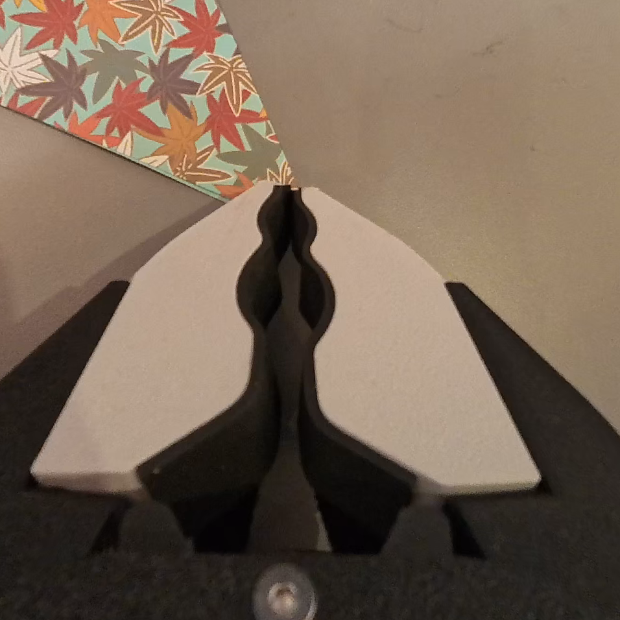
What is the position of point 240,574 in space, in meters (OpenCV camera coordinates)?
(-0.007, 0.025, 0.055)

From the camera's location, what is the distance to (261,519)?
142 mm

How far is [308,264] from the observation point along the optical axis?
3.88 inches

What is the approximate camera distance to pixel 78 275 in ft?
0.43

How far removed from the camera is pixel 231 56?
0.14 m

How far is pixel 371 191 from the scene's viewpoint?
14.8cm

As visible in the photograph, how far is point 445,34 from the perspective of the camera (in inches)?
5.99

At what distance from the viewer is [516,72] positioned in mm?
157

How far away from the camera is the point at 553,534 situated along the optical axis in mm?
64

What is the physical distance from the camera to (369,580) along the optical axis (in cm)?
5.5
